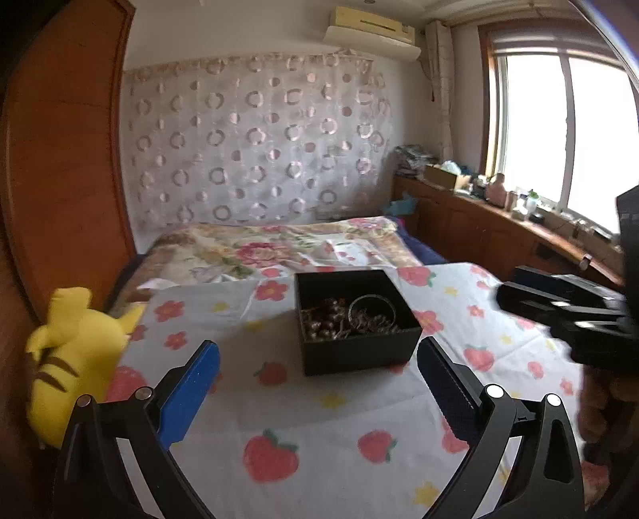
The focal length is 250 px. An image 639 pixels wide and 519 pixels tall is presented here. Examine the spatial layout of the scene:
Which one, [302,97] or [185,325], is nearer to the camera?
[185,325]

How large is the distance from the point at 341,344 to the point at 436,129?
2365mm

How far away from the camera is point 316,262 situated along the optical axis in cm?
103.9

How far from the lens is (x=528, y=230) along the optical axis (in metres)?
0.967

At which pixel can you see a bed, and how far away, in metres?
(275, 251), 1.135 metres

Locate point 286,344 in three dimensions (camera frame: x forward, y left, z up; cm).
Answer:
(29.2, 4.0, -8.9)

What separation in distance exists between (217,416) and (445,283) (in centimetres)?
42.4

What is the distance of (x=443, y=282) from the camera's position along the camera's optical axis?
425mm

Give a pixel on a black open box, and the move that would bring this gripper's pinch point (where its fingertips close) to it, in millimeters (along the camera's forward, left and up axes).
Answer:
(361, 351), offset (109, -44, -47)

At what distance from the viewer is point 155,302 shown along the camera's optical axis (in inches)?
13.60

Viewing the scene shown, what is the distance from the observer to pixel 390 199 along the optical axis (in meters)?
2.268

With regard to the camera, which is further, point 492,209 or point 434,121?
point 434,121

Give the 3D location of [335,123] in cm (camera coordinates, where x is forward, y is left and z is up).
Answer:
(179.3, -13.5, 123.9)

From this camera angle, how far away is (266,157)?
5.952 ft

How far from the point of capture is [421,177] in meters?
1.833

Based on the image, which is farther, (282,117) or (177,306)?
(282,117)

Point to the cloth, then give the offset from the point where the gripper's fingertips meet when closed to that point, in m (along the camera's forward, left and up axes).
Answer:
(319, 431), offset (0.063, -0.001, -0.113)

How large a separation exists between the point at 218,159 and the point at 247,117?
409 mm

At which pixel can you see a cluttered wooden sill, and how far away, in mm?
[499,215], 1149 mm

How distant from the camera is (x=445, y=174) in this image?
1.580m

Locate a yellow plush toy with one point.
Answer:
(72, 359)

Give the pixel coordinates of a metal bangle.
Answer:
[371,305]

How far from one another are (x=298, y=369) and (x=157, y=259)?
39.64 inches
